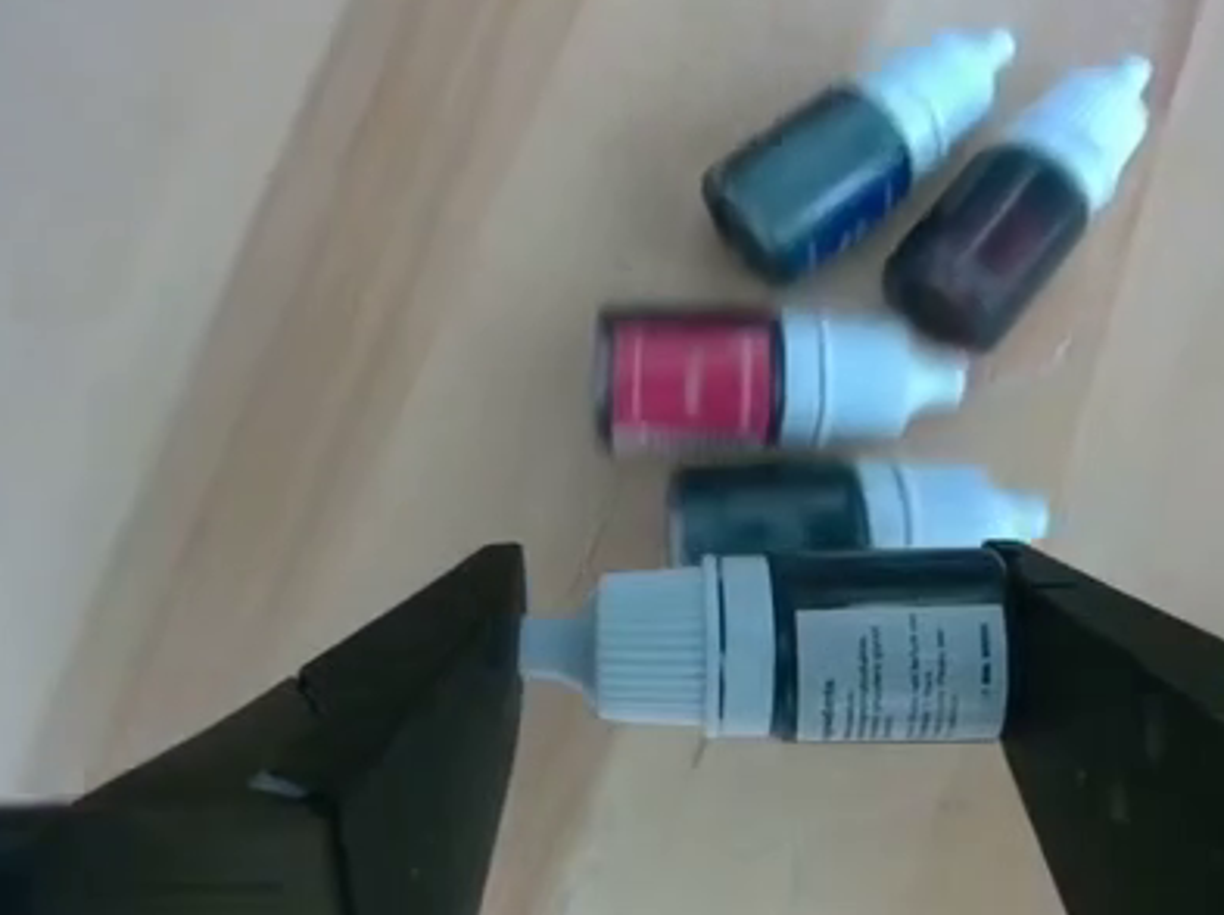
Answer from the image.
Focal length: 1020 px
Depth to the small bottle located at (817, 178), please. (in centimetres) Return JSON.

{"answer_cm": 13.2}

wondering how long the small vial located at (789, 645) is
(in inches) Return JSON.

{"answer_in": 1.8}

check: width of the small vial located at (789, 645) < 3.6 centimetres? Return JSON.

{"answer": true}

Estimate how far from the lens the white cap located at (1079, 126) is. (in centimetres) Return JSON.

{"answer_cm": 13.7}

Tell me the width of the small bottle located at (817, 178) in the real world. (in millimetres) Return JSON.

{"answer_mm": 17}

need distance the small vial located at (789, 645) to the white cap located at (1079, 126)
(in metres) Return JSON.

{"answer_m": 0.088}

